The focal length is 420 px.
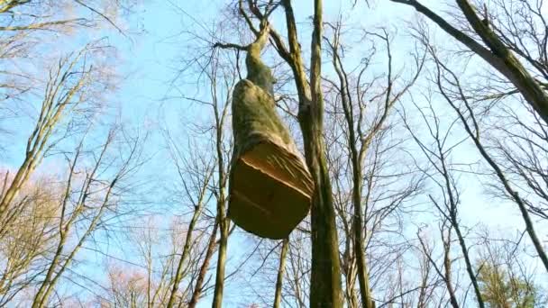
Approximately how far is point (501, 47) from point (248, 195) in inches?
65.0

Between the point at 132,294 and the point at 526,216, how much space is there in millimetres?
10996

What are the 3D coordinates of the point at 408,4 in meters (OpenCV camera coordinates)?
(0.96, -1.07, 3.00)

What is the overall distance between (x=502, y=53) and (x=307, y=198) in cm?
142

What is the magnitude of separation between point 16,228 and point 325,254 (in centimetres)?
844

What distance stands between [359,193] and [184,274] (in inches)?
215

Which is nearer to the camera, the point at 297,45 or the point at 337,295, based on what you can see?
the point at 337,295

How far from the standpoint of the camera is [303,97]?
123 inches

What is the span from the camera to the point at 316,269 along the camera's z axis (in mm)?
2359

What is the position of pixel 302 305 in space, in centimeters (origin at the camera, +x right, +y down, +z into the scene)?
(54, 291, 804)

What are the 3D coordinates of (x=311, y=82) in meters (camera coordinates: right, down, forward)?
(0.29, -0.55, 3.22)

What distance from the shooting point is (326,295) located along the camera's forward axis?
2.25m

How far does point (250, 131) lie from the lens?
6.26 ft

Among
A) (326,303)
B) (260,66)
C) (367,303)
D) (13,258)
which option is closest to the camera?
(326,303)

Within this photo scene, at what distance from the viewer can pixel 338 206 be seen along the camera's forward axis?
20.4ft

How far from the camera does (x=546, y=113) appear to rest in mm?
2100

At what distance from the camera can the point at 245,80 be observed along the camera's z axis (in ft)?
7.80

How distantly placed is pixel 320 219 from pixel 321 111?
2.87 ft

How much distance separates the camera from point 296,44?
370 centimetres

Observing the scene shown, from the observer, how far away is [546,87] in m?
6.66

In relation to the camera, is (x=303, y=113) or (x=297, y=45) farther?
(x=297, y=45)

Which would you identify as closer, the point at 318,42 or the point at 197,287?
the point at 318,42

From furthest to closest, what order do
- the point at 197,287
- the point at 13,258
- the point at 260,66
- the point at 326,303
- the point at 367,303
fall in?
the point at 13,258 → the point at 197,287 → the point at 367,303 → the point at 260,66 → the point at 326,303
